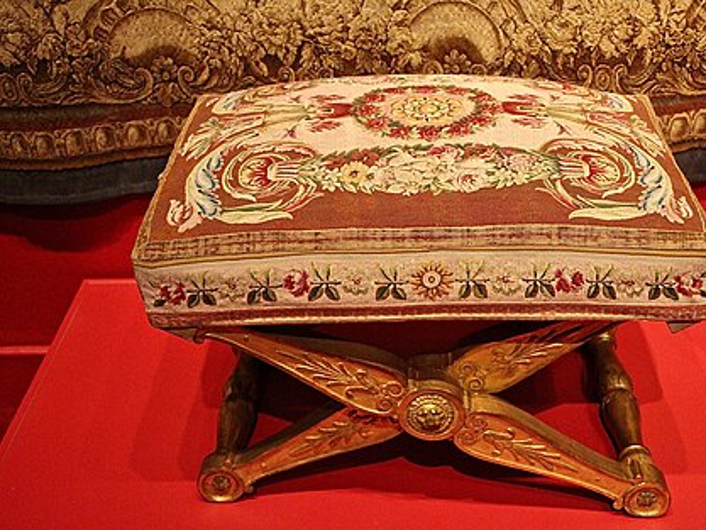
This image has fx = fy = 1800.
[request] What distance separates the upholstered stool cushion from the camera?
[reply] 2.18 m
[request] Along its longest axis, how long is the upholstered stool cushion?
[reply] 0.67 m
